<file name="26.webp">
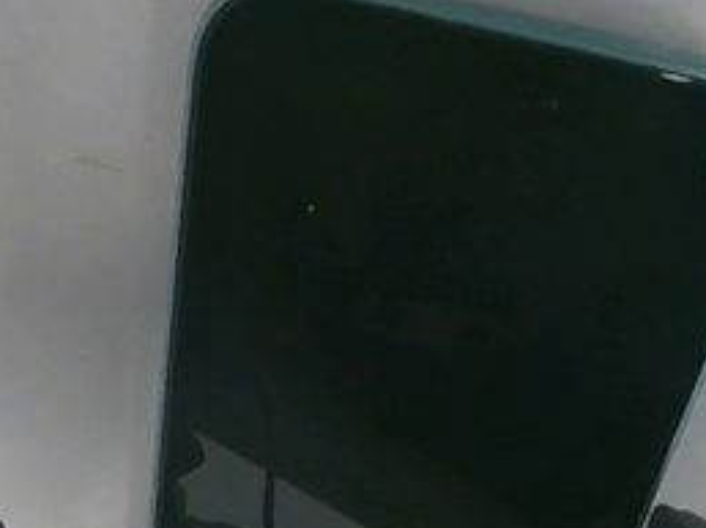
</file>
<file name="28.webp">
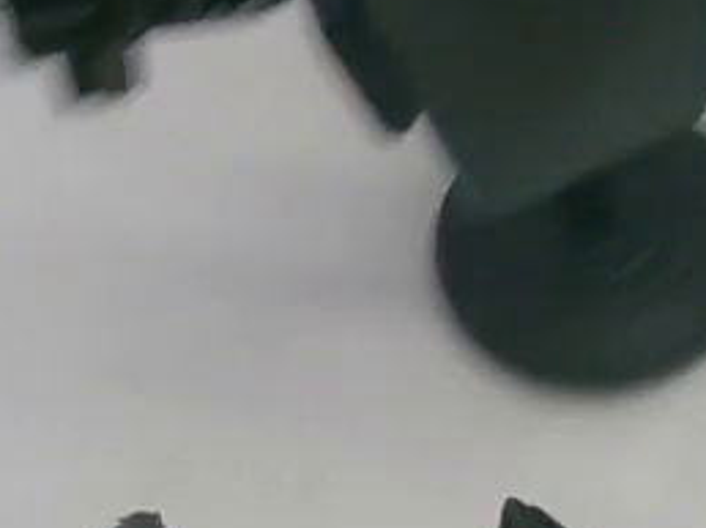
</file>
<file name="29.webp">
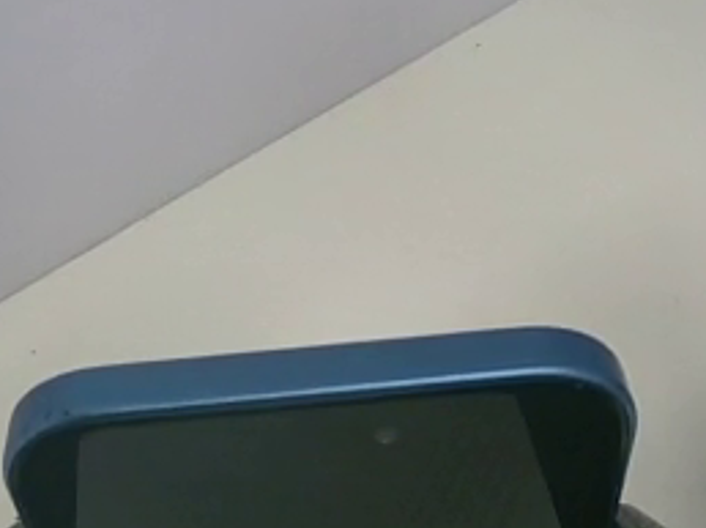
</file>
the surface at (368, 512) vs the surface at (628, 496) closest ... surface at (368, 512)
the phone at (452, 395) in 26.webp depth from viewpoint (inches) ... 5.7
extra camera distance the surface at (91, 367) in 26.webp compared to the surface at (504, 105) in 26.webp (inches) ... 1.3
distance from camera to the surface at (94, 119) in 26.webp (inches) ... 5.7
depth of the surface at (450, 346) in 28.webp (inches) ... 14.8
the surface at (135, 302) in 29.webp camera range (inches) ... 13.6
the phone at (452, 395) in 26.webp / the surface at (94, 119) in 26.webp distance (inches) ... 2.4
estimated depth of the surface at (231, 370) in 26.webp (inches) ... 5.9
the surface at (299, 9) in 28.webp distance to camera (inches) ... 17.5
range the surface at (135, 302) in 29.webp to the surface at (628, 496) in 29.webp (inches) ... 6.5
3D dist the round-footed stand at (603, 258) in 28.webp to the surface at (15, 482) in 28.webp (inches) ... 8.9
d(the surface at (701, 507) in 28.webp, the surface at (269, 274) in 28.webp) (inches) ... 6.8
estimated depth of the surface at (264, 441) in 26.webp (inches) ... 6.1
